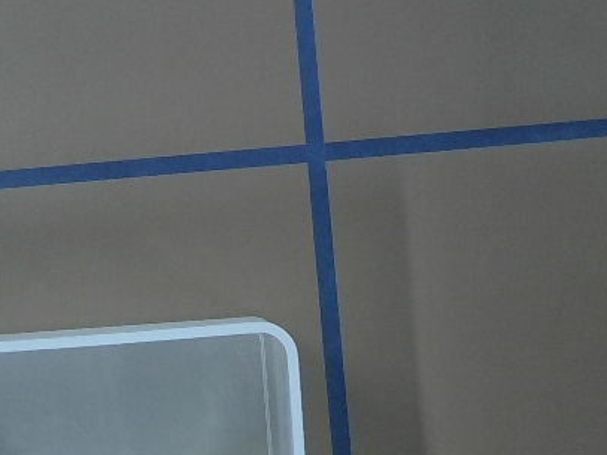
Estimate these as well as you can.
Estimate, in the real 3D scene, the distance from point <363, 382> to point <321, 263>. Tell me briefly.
My estimate is 68 millimetres.
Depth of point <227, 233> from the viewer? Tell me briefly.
Maybe 377 millimetres.
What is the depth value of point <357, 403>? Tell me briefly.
Somewhere near 378 millimetres.
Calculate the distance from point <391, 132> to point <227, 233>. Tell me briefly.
Around 105 millimetres.
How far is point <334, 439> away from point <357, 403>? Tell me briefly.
About 23 millimetres apart.
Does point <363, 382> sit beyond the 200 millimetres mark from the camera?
yes
